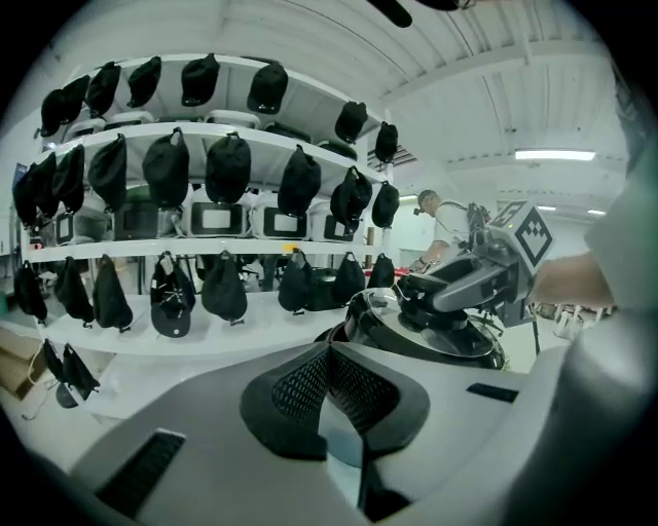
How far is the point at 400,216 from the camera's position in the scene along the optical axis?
4.22 meters

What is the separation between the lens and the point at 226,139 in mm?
359

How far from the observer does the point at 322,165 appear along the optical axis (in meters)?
0.69

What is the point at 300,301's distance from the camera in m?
0.60

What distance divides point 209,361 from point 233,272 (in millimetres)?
346

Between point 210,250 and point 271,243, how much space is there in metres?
0.22

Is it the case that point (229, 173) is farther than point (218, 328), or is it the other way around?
point (218, 328)

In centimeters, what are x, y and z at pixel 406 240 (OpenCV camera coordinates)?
(224.5, -68.8, 409.0)

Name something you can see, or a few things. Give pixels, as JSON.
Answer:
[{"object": "cooker", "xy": [411, 338]}]

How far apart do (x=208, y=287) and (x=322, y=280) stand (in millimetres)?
592

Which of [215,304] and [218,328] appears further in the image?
[218,328]

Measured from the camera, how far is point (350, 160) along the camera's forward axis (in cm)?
67.8

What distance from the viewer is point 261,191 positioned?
42.37 inches

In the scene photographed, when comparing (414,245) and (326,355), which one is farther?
(414,245)

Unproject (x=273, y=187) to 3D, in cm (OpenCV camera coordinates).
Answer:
(-40.1, -59.1, 107.7)

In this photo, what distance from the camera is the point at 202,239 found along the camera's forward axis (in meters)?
0.43

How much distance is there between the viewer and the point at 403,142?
203.5 cm

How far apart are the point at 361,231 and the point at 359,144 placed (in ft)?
2.35
